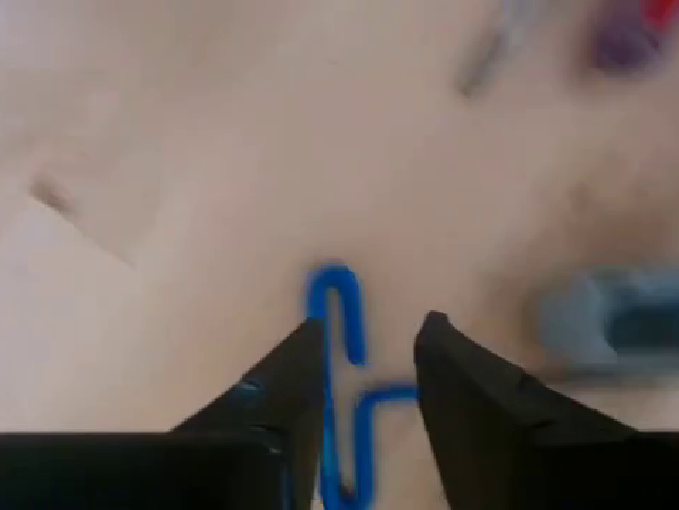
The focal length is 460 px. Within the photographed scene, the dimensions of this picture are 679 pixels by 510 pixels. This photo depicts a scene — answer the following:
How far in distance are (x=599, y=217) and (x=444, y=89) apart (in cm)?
6.3

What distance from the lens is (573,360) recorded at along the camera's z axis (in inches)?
5.39

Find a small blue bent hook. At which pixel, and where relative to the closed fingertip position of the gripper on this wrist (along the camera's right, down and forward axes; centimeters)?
(354, 323), offset (-0.2, 0.1, 3.2)

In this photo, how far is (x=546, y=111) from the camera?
5.74 inches

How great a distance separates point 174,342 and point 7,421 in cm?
5.9

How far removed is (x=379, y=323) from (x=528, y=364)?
0.158 feet

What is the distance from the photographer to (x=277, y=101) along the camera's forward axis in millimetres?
144

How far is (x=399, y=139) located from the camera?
5.70 inches

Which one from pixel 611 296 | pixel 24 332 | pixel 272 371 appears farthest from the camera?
pixel 24 332

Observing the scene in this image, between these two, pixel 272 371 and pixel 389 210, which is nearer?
pixel 272 371

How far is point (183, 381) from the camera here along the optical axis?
0.14m

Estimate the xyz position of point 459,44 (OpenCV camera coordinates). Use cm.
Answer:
(3.8, -6.6, 14.6)

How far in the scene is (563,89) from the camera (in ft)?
0.48

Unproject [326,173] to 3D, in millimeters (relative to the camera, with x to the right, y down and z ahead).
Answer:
(-4, -25, 144)

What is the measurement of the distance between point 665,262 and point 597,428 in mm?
113

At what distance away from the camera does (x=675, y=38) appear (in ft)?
0.48

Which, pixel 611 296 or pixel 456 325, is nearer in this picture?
pixel 611 296

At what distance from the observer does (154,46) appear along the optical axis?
0.472 ft
